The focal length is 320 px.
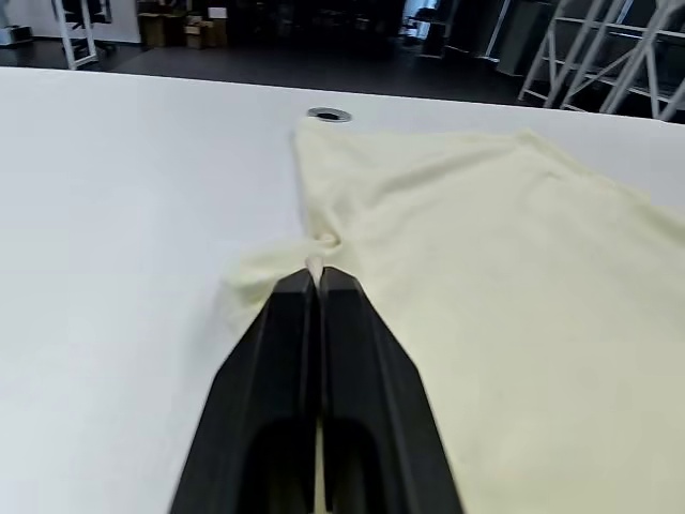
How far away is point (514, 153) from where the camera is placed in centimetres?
34.8

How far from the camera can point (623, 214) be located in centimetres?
27.3

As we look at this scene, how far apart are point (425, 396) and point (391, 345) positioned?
12 millimetres

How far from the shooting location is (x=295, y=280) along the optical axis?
86mm

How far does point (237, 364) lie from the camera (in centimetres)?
6.5

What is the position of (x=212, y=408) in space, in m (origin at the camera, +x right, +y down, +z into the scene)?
(-0.024, 0.025, 0.059)

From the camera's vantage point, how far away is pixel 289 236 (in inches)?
7.87

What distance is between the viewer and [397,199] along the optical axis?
24.5cm

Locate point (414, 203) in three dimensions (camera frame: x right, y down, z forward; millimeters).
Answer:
(56, -52, 245)

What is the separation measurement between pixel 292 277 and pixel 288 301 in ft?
0.056

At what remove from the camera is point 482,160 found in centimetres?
32.4

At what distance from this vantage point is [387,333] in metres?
0.070

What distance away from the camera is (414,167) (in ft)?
0.925

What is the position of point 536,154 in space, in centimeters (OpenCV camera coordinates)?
(21.2, -12.7, 35.2)
